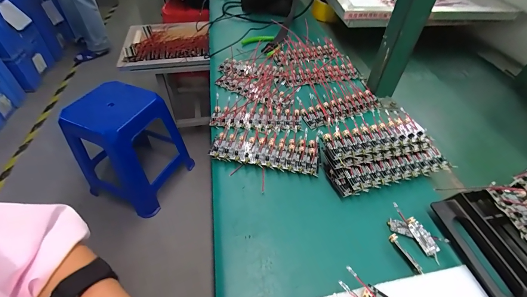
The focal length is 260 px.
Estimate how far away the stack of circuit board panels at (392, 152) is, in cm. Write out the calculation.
Opposite edges: (324, 168), (432, 139)
Actual size ~ 16.1 cm
Size in pixels = sqrt((432 - 324)**2 + (168 - 139)**2) = 112 px
Distance from the camera = focal length * actual size / size in pixels = 260 * 16.1 / 112 = 37.4 cm
